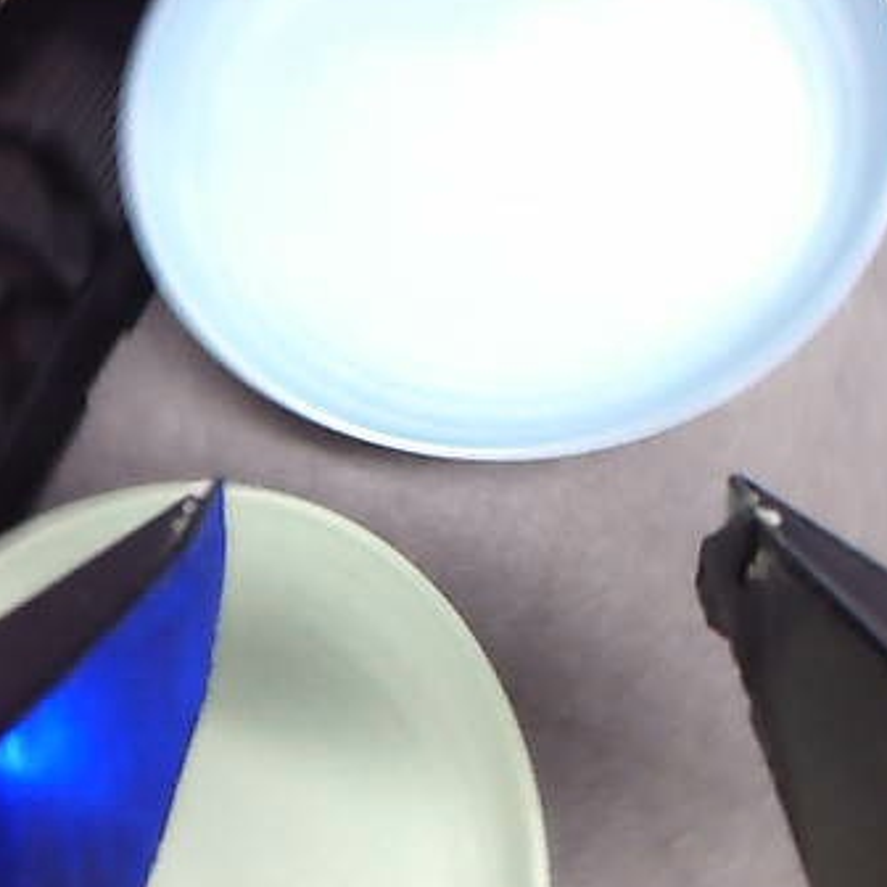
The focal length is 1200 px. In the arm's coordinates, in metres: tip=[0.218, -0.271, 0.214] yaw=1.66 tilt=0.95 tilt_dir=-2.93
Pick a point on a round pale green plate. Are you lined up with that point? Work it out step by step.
Round pale green plate: at (357, 772)
Spot straight below the gripper: (618, 827)
Gap right in the picture ~ -0.067 m
Gap up in the picture ~ 0.015 m
Picture right, in the arm's axes = (cos(yaw), sin(yaw)) = (cos(1.66), sin(1.66)) = (-0.089, 0.996)
Picture up, in the arm's axes = (-sin(yaw), cos(yaw)) = (-0.996, -0.089)
Move = gap right * picture right + gap up * picture up = -0.067 * (-0.089, 0.996) + 0.015 * (-0.996, -0.089) = (-0.009, -0.068) m
Target = tip + move = (0.218, -0.271) + (-0.009, -0.068) = (0.209, -0.339) m
Length of the move = sqrt((-0.009)**2 + (-0.068)**2) = 0.069 m
Lined up (within 0.02 m)? 0.069 >= 0.02, so no
